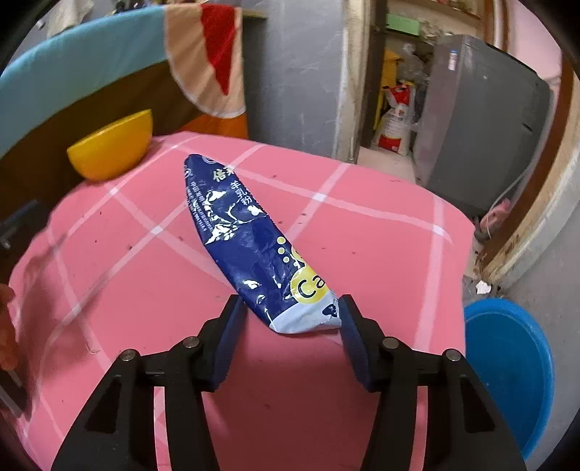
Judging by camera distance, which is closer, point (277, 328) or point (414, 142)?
point (277, 328)

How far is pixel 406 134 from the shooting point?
3.851 feet

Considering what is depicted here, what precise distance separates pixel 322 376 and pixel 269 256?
7.0 cm

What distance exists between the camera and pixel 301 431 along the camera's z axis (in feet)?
0.247

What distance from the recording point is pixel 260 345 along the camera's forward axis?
109 millimetres

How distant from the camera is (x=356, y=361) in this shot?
0.260 ft

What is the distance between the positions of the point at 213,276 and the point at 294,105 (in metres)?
0.577

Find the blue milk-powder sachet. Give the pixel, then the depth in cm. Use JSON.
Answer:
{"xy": [250, 235], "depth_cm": 12.7}

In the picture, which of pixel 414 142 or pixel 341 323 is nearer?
pixel 341 323

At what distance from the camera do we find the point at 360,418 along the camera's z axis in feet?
0.249

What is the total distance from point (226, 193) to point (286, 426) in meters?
0.137

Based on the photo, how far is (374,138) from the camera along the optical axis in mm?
1303

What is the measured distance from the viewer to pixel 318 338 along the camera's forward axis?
109 millimetres

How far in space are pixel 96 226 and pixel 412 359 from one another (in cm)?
27.2

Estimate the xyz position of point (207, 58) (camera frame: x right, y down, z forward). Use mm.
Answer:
(-157, -359, 305)

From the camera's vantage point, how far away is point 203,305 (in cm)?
12.6

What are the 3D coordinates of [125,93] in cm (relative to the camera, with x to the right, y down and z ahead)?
(-26.2, -23.8, 22.4)

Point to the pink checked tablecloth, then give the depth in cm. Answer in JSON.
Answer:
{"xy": [363, 232], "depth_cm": 15.9}

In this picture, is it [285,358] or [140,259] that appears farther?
[140,259]
